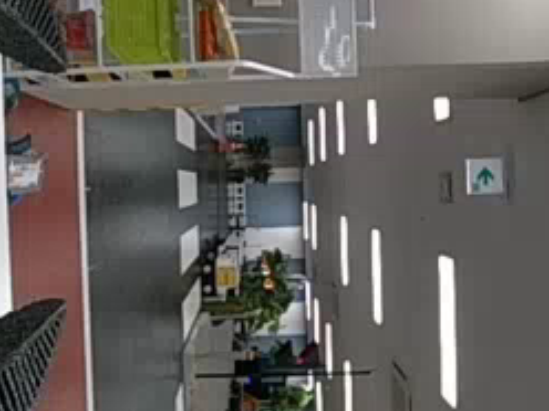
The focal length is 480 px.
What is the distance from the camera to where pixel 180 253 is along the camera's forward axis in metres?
6.76

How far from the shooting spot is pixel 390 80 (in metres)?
2.35

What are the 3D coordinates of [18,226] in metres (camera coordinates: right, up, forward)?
(-1.205, -0.099, 2.201)

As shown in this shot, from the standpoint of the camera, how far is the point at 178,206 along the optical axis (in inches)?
259.30

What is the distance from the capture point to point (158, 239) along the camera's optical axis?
210.19 inches

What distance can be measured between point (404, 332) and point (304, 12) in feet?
15.46

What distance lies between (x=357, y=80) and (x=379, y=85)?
20.0 cm

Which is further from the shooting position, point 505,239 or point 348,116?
point 348,116

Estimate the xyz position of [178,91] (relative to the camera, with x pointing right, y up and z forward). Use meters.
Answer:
(-0.489, 0.578, 2.388)

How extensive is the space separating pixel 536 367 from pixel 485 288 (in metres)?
0.71

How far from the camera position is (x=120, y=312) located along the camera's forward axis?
3.83m

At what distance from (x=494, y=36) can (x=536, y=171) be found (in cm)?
107.1

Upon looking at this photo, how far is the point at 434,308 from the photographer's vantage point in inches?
179.90

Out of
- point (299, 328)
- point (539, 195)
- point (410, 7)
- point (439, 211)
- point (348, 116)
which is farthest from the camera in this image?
point (299, 328)

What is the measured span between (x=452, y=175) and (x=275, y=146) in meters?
7.59

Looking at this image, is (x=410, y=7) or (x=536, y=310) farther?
(x=536, y=310)

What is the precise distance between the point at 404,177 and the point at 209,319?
504.6 centimetres

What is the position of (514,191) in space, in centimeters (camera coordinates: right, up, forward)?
(150.4, 9.3, 306.6)

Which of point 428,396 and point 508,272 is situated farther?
point 428,396

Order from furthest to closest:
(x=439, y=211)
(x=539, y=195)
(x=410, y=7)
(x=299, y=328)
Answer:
(x=299, y=328), (x=439, y=211), (x=539, y=195), (x=410, y=7)

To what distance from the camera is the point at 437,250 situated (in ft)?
14.63

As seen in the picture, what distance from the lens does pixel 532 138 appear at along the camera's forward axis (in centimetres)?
285.1

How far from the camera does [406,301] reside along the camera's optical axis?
543.4 centimetres
